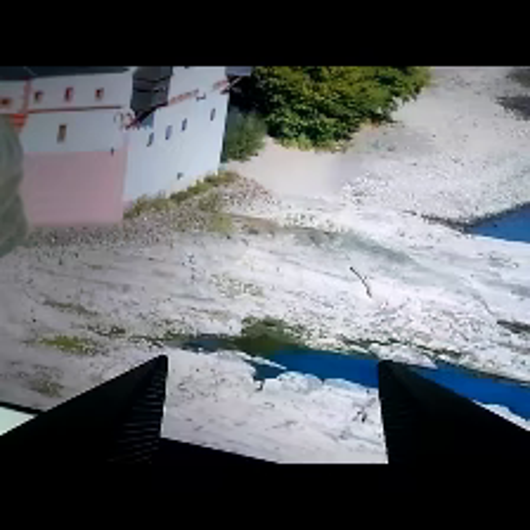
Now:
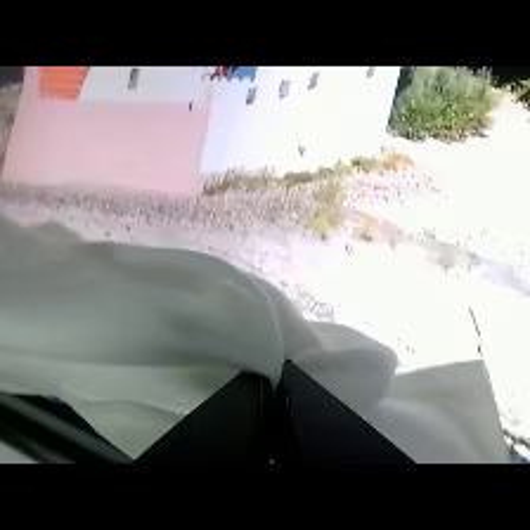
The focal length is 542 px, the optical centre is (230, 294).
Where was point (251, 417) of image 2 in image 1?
on the gripper
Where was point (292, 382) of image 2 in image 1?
on the gripper
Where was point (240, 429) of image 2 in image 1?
on the gripper
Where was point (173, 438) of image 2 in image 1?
on the gripper
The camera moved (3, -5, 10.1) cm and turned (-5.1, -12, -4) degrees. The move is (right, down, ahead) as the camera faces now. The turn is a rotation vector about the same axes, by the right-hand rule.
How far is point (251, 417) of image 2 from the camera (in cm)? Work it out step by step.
Same point in image 1: it moves with the camera, so can't triangulate
Depth ≈ 12.4 cm
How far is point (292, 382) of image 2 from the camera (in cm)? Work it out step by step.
Same point in image 1: it moves with the camera, so can't triangulate
Depth ≈ 14.2 cm
